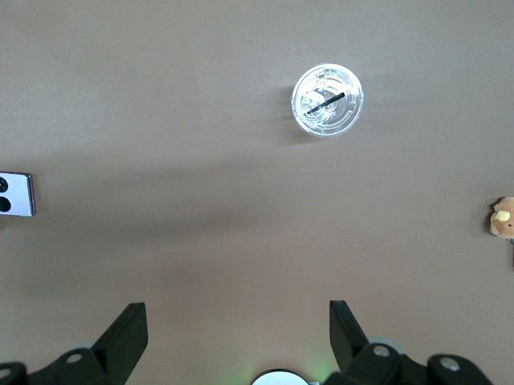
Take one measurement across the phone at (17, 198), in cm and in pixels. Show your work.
Physical span ≈ 8.9 cm
Opposite edges: (17, 172), (17, 216)
Apparent span = 216 − 172 = 44 px
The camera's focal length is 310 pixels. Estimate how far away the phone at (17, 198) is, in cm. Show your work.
Distance = focal length × physical span / apparent span = 310 × 8.9 / 44 = 62.7 cm
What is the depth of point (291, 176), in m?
0.59
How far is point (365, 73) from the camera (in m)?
0.54
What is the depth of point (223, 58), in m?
0.54
